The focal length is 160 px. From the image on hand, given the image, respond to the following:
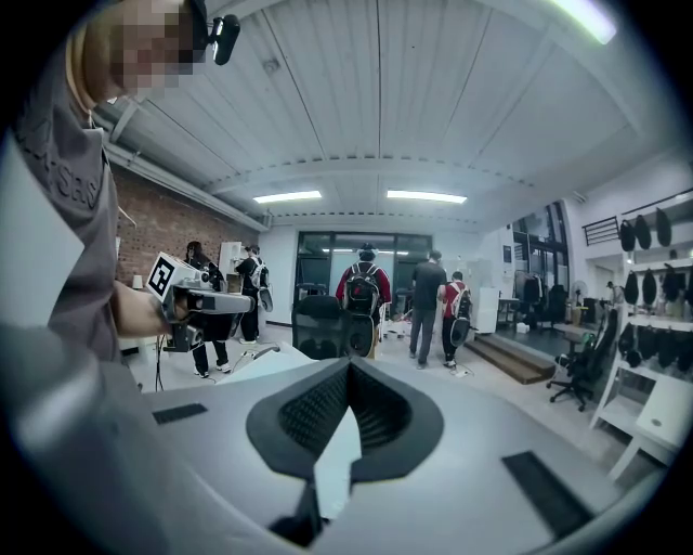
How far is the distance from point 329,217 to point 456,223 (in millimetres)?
3228

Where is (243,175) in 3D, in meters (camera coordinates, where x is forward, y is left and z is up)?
(2.193, 1.802, 1.737)

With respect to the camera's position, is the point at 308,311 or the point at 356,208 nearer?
the point at 308,311

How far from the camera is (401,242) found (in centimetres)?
412.9

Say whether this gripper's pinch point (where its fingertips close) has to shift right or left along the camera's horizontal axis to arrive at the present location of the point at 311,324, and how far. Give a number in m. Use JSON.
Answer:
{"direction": "left", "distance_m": 0.318}

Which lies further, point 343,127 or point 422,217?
point 422,217

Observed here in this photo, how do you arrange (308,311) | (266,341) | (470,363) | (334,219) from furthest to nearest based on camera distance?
1. (334,219)
2. (266,341)
3. (470,363)
4. (308,311)

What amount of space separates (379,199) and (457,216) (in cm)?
194.6

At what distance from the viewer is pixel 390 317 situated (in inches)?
154.29

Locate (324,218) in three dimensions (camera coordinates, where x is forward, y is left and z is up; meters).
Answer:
(4.054, 0.669, 1.547)

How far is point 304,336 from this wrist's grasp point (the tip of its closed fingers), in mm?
1326

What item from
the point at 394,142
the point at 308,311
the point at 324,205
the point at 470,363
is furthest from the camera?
the point at 324,205

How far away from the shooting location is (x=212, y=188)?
2.283 m

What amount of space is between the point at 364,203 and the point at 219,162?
2747 millimetres

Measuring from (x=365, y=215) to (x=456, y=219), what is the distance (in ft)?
7.448

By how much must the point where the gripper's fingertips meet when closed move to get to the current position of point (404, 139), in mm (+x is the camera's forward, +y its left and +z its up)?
(1423, -644, 1687)

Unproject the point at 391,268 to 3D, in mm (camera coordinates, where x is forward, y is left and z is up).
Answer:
(4124, -1061, 256)

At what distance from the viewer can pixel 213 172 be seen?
6.612 ft

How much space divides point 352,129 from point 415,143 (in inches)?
30.25

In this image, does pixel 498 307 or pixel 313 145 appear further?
pixel 498 307

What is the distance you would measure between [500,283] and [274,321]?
603.9cm

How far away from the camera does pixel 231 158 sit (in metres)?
1.787

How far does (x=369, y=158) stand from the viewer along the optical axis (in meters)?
1.943

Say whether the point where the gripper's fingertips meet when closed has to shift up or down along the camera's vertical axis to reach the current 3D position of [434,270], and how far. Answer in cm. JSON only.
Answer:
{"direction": "up", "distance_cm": 16.5}

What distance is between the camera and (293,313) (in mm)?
1347

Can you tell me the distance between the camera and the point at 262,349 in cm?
248.0

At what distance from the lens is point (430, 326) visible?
2.206 m
